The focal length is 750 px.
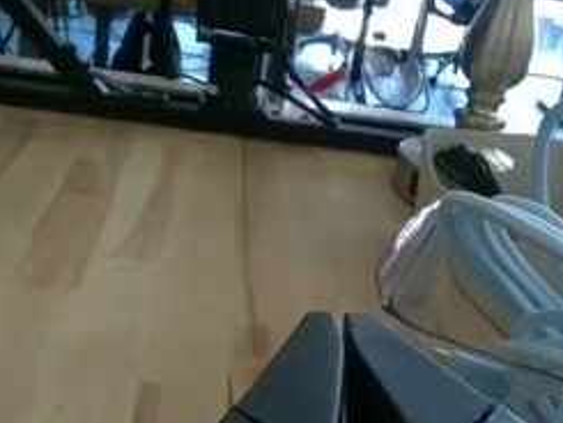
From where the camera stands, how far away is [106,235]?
1.660 feet

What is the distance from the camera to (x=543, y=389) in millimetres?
242

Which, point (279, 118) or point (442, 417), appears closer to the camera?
point (442, 417)

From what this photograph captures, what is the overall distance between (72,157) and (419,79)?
3745 millimetres

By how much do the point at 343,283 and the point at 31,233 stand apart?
0.207 metres

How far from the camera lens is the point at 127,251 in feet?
1.607

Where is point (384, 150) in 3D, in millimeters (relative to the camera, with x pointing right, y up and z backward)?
(105, 62, -763)

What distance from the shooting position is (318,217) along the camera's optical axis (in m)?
0.594

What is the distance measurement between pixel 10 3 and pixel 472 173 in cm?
44.0

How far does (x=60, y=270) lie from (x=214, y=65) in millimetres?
345

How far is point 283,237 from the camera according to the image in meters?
0.547

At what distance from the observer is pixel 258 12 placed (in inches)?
27.79

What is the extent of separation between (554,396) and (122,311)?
0.254 metres

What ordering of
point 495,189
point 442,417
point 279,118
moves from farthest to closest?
point 279,118
point 495,189
point 442,417

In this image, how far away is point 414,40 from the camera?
14.489 ft

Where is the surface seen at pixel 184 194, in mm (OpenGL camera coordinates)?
(-76, 13, -591)

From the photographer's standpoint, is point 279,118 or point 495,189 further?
point 279,118

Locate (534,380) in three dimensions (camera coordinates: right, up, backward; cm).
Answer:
(8.2, -5.5, -24.2)

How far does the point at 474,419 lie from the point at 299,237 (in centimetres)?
47.7

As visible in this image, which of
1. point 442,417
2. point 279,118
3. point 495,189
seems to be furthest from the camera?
point 279,118

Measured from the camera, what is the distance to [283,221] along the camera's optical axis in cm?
57.3

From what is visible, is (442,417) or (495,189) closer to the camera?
(442,417)

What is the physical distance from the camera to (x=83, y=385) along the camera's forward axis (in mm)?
359
